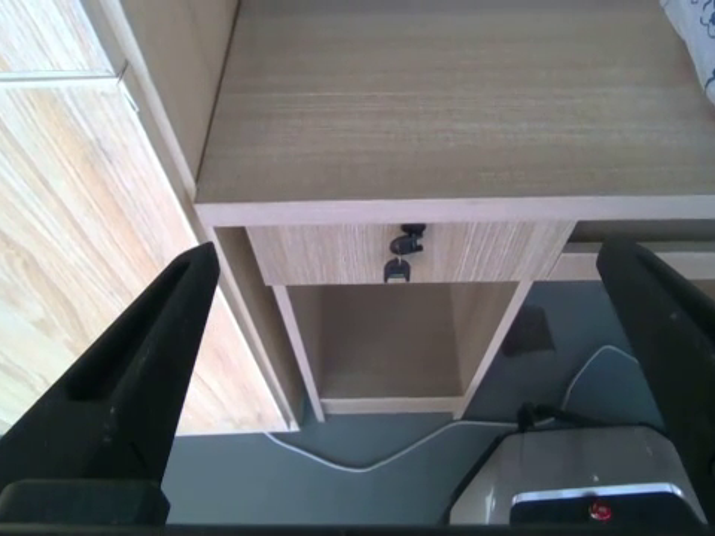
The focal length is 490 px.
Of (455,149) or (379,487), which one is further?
(379,487)

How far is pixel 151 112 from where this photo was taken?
0.323 meters

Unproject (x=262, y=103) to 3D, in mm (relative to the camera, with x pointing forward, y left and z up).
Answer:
(443, 85, 148)

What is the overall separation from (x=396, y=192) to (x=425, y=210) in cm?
2.7

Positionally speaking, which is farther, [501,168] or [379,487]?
[379,487]

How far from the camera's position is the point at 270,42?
495 mm

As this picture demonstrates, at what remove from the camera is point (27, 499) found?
6.5 cm

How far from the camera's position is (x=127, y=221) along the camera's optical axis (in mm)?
390

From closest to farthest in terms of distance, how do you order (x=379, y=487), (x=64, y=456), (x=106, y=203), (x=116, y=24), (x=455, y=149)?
(x=64, y=456) → (x=116, y=24) → (x=106, y=203) → (x=455, y=149) → (x=379, y=487)

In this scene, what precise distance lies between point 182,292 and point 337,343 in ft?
2.833

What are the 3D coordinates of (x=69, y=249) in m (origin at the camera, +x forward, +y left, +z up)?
(0.417, 0.247, 0.016)

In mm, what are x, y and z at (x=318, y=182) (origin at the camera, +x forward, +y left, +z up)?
(389, 31, 67)

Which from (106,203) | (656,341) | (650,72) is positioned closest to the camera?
(656,341)

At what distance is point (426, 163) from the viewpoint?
0.400 meters

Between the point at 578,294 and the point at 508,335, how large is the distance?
0.701 feet

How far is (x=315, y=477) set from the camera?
93.0 cm

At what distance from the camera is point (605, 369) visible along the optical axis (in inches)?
40.98

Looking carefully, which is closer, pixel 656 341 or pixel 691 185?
pixel 656 341

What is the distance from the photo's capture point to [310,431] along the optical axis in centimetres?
97.3

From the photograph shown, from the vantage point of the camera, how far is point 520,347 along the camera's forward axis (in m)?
1.069

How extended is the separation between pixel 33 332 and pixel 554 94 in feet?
1.963

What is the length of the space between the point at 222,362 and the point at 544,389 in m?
0.693

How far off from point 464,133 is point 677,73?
0.767 feet
